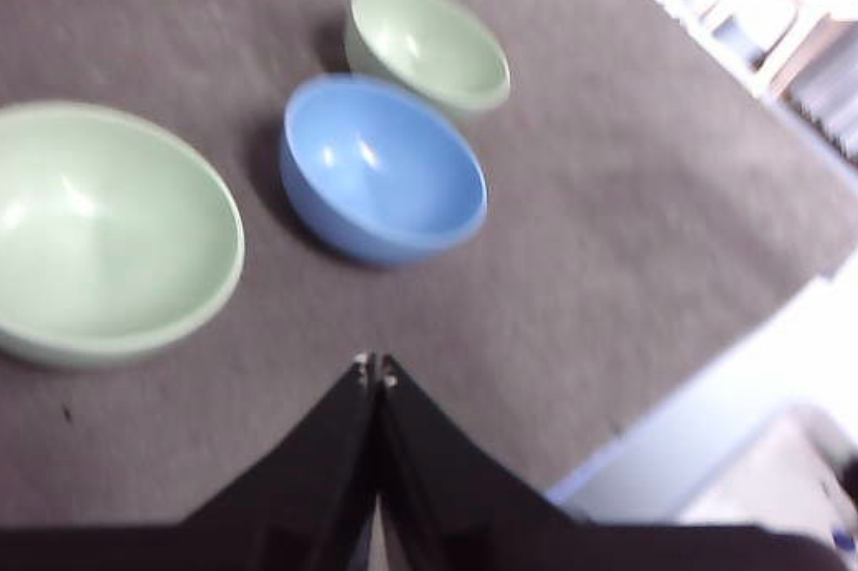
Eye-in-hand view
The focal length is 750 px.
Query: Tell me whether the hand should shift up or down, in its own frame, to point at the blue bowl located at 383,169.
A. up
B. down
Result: B. down
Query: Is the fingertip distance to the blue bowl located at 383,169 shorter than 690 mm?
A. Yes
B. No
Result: A. Yes
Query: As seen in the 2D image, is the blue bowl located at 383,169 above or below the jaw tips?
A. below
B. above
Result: B. above
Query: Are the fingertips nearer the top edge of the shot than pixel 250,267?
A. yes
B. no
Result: B. no
